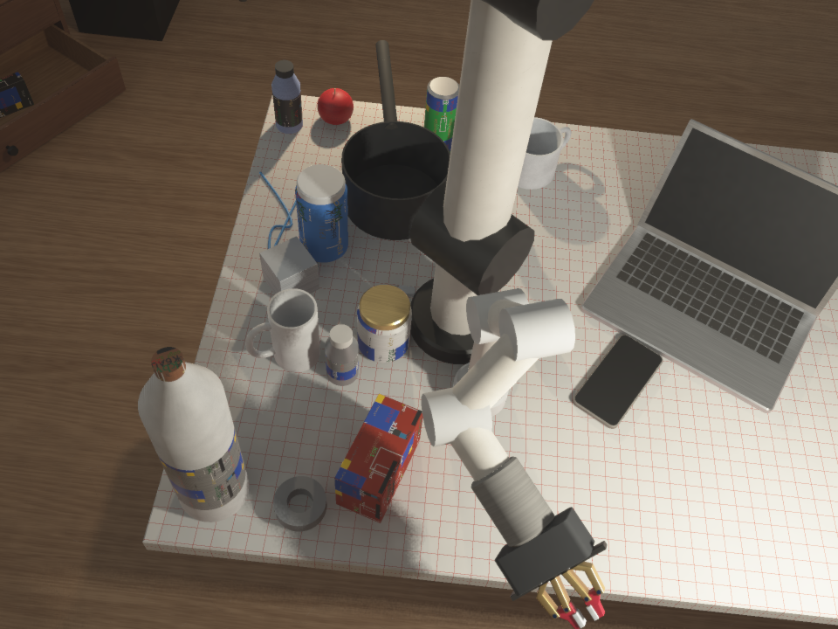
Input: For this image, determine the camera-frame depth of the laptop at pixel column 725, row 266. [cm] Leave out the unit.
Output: 128.1
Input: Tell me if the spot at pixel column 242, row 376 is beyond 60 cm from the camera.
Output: Yes.
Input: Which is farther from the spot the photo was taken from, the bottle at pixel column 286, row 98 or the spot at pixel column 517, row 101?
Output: bottle at pixel column 286, row 98
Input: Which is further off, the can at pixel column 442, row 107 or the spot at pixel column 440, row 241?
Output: can at pixel column 442, row 107
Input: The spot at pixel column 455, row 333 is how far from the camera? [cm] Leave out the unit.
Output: 115.4
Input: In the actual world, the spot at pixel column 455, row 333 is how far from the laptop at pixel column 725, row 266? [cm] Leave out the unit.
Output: 45.8
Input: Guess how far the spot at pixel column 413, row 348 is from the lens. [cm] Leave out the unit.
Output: 118.0
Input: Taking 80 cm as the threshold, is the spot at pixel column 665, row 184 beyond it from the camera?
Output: Yes.
